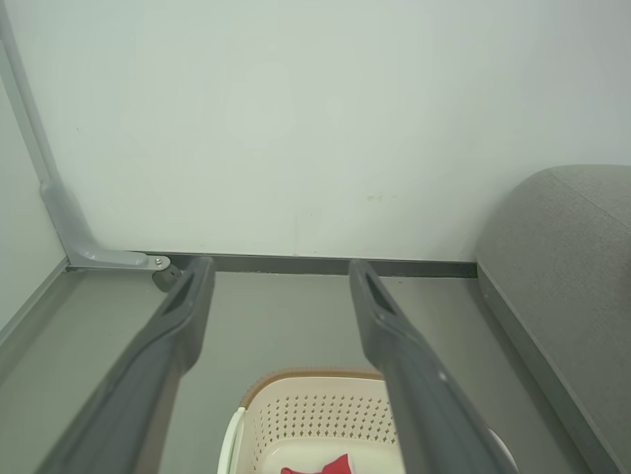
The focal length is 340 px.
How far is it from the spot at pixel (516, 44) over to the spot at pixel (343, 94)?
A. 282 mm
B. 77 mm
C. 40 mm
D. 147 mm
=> A
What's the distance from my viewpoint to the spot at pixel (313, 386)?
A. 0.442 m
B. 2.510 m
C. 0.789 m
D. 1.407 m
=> A
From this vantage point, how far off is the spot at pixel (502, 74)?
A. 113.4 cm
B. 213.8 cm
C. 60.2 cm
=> C
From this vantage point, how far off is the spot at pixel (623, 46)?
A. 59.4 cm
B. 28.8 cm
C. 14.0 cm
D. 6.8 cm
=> A
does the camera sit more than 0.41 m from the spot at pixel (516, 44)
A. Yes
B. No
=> A
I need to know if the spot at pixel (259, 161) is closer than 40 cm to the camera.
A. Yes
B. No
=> B
